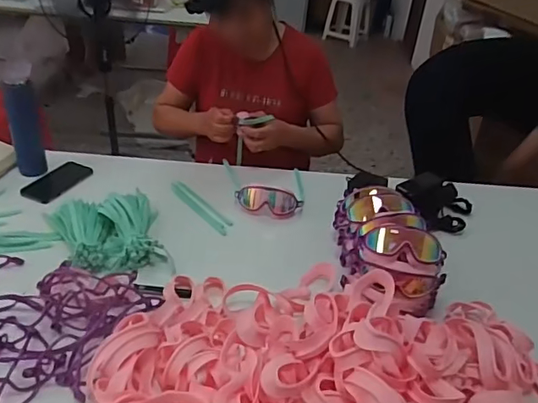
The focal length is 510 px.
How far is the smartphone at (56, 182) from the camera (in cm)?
119.2
